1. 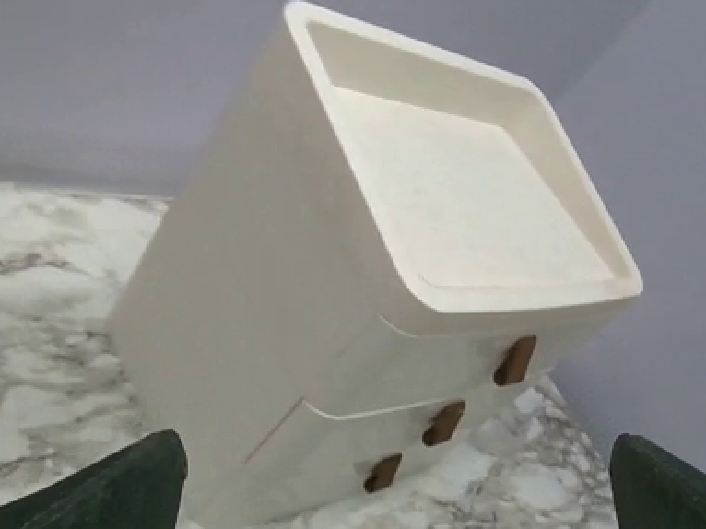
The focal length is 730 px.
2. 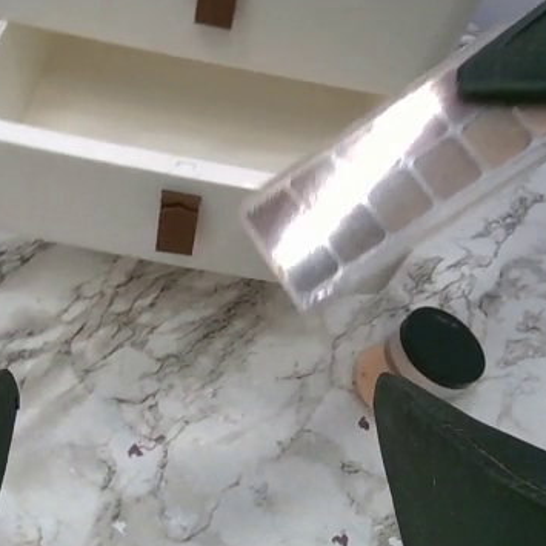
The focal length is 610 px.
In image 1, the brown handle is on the right.
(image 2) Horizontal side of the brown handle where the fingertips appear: right
